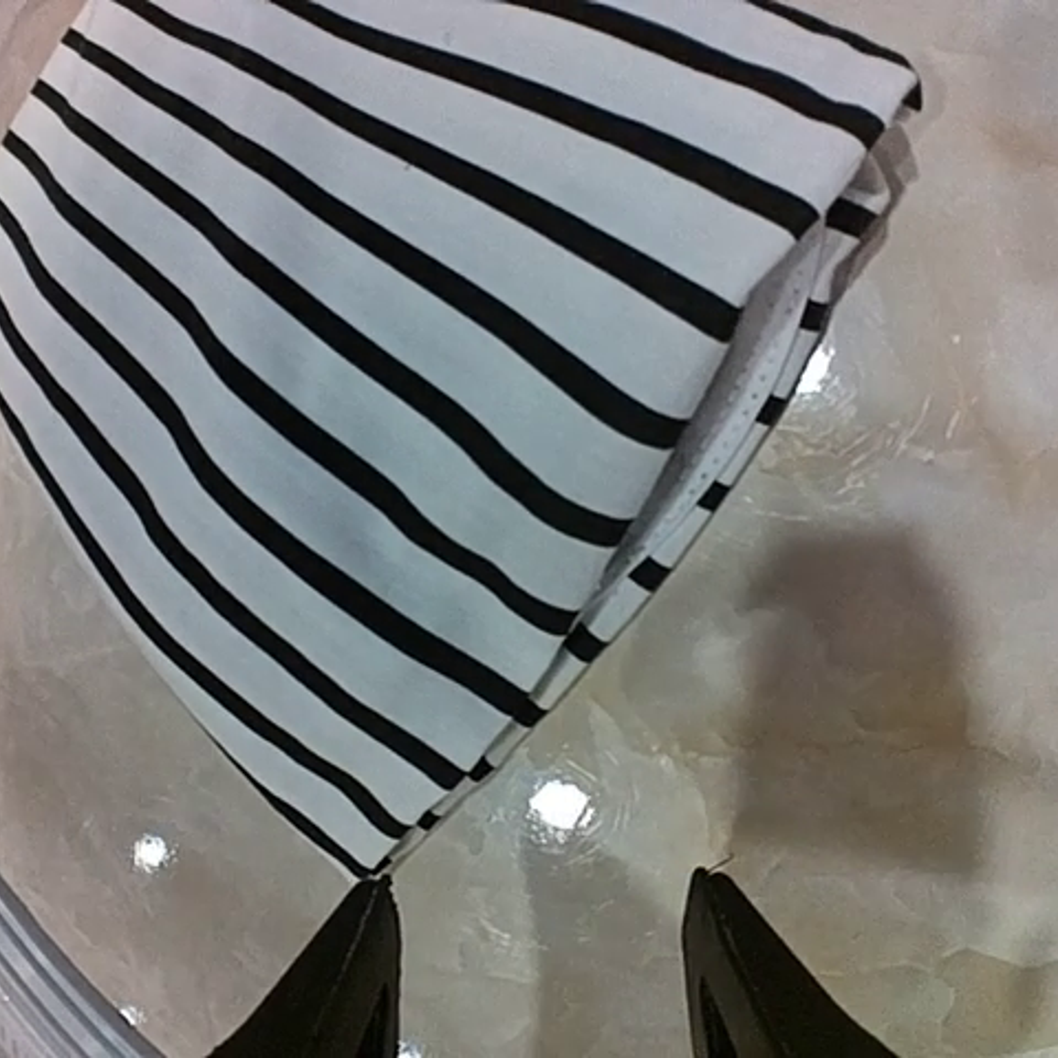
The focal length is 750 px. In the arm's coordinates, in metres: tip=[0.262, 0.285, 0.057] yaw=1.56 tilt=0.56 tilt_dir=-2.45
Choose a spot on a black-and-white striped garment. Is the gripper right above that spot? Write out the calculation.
Black-and-white striped garment: at (389, 320)
Spot straight below the gripper: (635, 795)
Error right in the picture ≈ -0.036 m
Error up in the picture ≈ 0.089 m
Picture right, in the arm's axes = (cos(yaw), sin(yaw)) = (cos(1.56), sin(1.56)) = (0.011, 1.000)
Picture up, in the arm's axes = (-sin(yaw), cos(yaw)) = (-1.000, 0.011)
Move = error right · picture right + error up · picture up = -0.036 · (0.011, 1.000) + 0.089 · (-1.000, 0.011) = (-0.089, -0.035) m
Goal = tip + move = (0.262, 0.285) + (-0.089, -0.035) = (0.173, 0.250) m
Distance to move = √((-0.089)² + (-0.035)²) = 0.096 m
Lined up (within 0.02 m)? 0.096 ≥ 0.02, so no
